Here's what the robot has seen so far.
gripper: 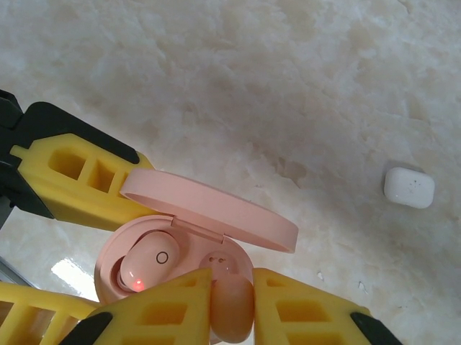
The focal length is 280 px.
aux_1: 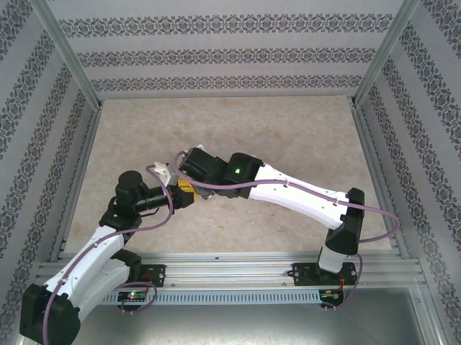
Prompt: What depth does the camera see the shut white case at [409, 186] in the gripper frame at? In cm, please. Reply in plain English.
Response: Roughly 33.9 centimeters.

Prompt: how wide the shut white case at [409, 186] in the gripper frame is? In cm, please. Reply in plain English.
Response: I'd estimate 5.9 centimeters.

